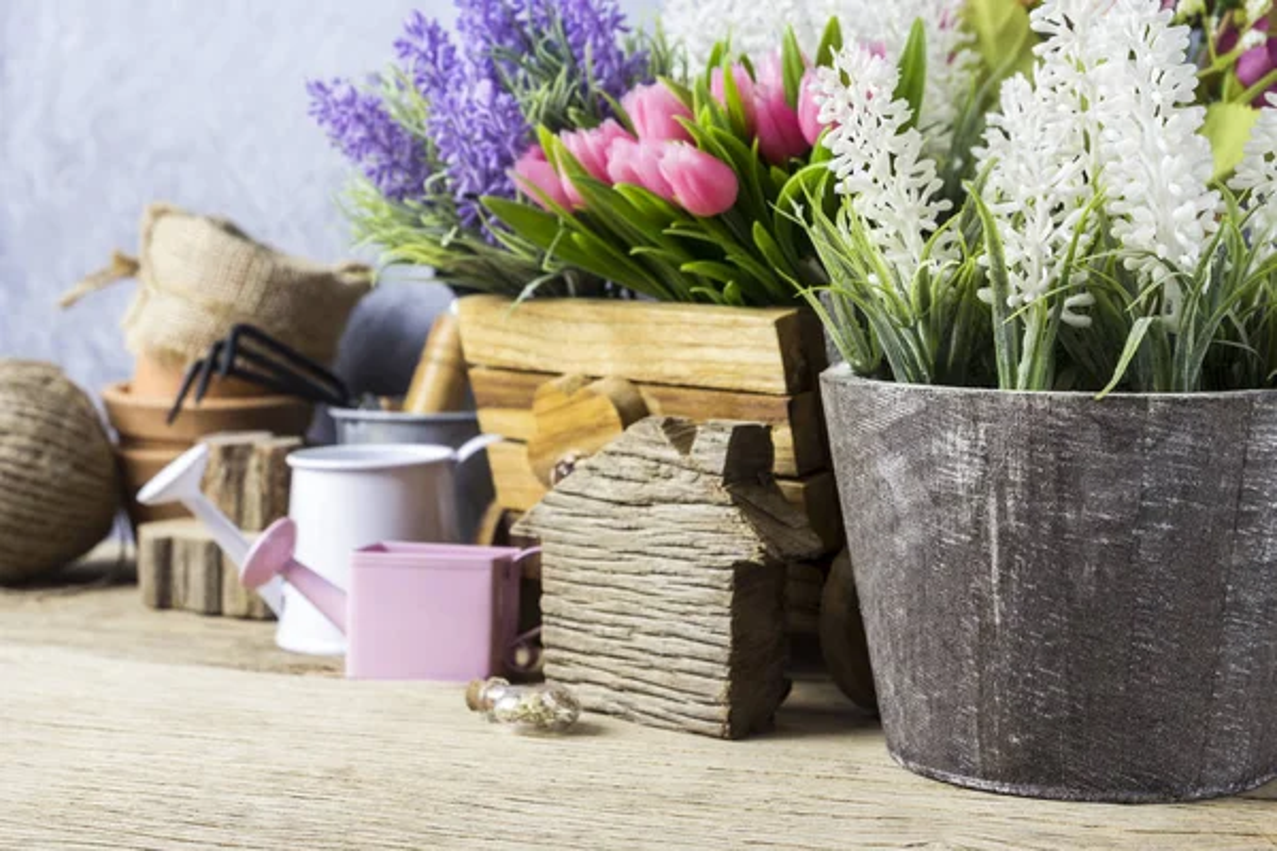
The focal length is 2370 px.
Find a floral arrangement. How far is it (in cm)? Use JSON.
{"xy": [680, 186], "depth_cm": 93.2}
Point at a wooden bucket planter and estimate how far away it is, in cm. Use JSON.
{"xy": [645, 381], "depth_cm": 99.9}
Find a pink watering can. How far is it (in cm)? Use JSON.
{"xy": [409, 605], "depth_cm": 98.6}
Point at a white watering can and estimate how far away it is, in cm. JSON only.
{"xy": [335, 515], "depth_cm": 105.2}
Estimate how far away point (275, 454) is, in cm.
114.4
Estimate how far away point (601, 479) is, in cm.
93.3
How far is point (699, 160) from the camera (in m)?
0.93
